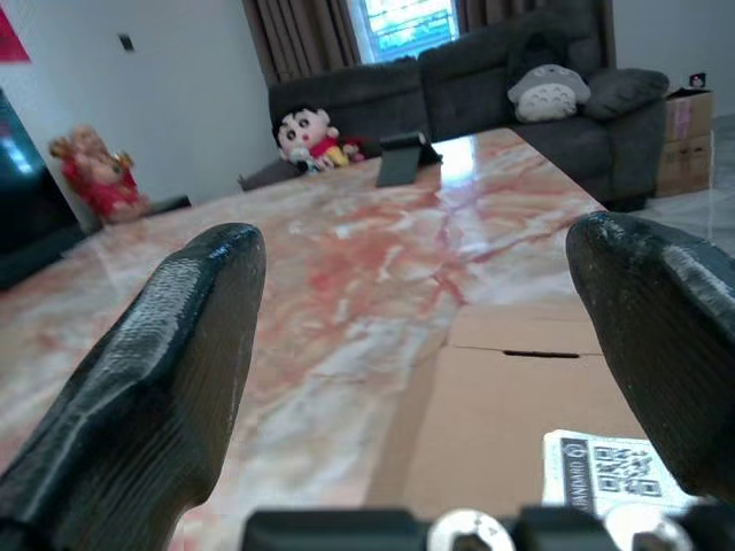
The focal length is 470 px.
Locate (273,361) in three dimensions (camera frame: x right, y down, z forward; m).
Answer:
(-0.069, 0.070, 0.345)

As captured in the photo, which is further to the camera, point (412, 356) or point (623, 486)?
point (412, 356)

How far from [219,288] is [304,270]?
0.422 meters

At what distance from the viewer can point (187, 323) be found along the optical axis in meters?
0.061

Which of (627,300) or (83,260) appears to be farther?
(83,260)

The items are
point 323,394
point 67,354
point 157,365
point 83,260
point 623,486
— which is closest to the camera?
point 157,365

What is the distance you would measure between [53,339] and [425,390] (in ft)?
1.479

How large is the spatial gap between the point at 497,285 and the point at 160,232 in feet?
2.240

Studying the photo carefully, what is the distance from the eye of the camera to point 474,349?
26.6cm

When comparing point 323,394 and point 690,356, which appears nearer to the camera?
point 690,356

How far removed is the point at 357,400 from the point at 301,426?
0.037 metres

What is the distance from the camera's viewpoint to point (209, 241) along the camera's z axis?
81 millimetres

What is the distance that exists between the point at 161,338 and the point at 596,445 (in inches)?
7.59

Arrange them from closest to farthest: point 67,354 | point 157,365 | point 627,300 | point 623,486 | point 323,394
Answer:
1. point 157,365
2. point 627,300
3. point 623,486
4. point 323,394
5. point 67,354

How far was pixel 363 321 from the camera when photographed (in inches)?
14.25

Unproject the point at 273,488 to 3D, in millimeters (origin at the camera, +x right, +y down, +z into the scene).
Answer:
(-48, 114, 237)

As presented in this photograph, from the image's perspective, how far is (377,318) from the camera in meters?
0.362

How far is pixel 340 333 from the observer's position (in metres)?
0.355

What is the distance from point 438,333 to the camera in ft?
1.054

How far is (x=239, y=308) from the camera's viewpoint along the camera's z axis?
7.9 cm

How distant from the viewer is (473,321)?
0.291 meters

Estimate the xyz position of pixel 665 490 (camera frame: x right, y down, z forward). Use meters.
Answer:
(0.110, 0.082, 0.168)

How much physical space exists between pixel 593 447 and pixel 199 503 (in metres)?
0.176
